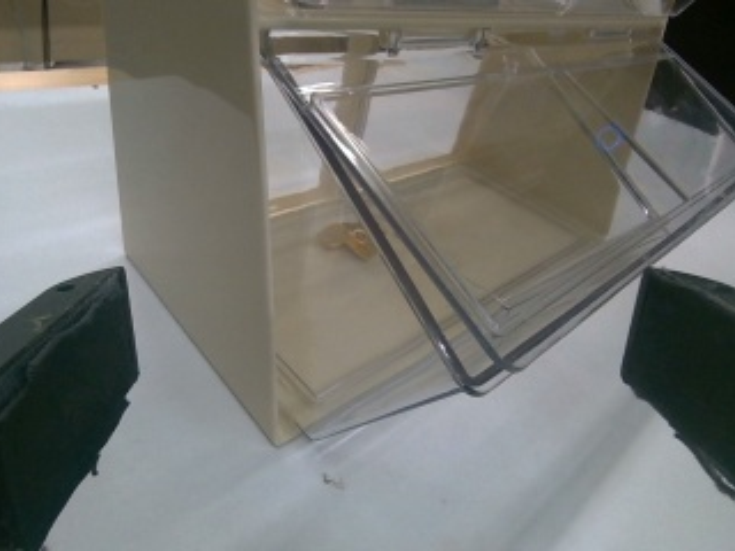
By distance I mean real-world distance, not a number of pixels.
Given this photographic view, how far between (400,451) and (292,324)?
0.070 m

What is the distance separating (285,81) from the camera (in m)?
0.120

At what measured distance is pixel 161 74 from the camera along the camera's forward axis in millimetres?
153

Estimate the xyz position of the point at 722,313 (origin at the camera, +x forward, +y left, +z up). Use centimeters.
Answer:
(7.6, -5.1, -0.5)

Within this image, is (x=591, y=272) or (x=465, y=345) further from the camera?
(x=591, y=272)

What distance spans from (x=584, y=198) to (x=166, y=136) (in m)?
0.272

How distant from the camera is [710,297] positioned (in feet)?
0.257

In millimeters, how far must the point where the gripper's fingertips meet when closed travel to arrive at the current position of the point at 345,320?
114

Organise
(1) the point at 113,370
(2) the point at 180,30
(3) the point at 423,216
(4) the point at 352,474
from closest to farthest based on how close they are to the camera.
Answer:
(1) the point at 113,370 → (2) the point at 180,30 → (4) the point at 352,474 → (3) the point at 423,216

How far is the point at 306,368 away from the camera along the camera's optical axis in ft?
0.648

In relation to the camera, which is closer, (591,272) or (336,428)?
(591,272)

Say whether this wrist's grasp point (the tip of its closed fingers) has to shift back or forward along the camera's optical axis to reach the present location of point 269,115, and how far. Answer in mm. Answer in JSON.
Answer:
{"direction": "forward", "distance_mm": 20}

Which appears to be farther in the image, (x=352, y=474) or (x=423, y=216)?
(x=423, y=216)

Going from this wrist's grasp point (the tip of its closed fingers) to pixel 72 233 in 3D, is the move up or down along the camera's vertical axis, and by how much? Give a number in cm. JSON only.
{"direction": "up", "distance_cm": 2.8}

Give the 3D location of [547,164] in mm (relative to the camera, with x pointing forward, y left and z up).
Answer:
(344, -120, 75)

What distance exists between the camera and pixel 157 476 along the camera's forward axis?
5.98 inches

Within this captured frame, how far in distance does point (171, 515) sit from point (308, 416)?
0.056 meters

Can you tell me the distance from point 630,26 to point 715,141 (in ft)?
0.251

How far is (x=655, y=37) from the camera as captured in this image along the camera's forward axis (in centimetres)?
27.7

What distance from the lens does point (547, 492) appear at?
181 millimetres

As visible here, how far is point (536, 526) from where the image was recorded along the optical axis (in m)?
0.169

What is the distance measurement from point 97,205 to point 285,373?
0.500 ft

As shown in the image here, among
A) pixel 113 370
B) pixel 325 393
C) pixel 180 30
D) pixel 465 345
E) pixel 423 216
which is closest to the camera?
pixel 113 370

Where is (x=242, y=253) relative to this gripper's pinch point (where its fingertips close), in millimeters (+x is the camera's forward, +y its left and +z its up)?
(36, 39, 13)

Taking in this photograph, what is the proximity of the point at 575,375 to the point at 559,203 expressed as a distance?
0.153m

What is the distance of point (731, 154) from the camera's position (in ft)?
0.875

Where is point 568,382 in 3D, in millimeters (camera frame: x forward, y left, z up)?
(229, -89, -48)
